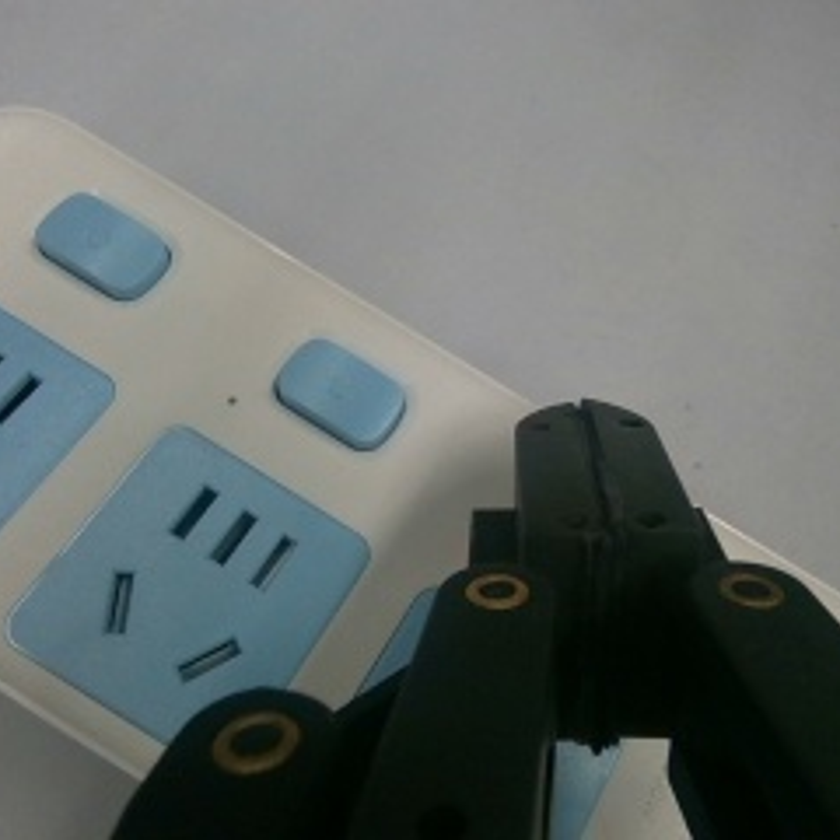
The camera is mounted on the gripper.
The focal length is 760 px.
The camera is separated from the socket at (176, 610) by 100 mm.
To grasp the blue button at (96, 243), the gripper must open about 12 mm.
The depth of the blue button at (96, 243) is 114 mm.
The width of the socket at (176, 610) is 34 mm.
The actual length of the blue button at (96, 243) is close to 19 mm.
